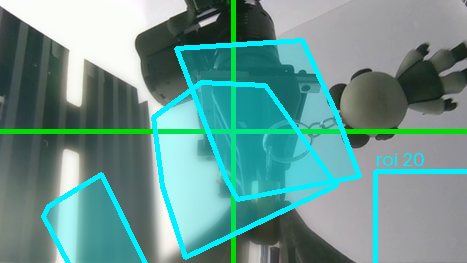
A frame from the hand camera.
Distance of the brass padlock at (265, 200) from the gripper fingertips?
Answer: 2.1 cm.
